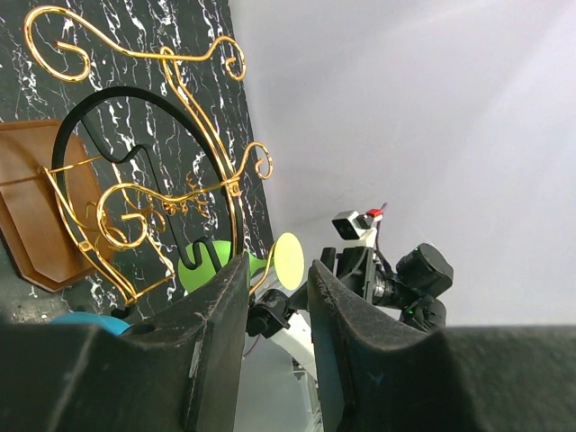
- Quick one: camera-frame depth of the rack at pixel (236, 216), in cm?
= 34.2
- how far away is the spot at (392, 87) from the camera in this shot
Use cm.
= 77.5
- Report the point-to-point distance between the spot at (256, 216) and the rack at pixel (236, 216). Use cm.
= 55.7
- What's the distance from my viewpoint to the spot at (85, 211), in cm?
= 48.7
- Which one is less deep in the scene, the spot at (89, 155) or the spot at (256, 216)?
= spot at (89, 155)
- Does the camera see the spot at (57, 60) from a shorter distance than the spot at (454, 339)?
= No
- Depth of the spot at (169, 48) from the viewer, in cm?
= 68.4
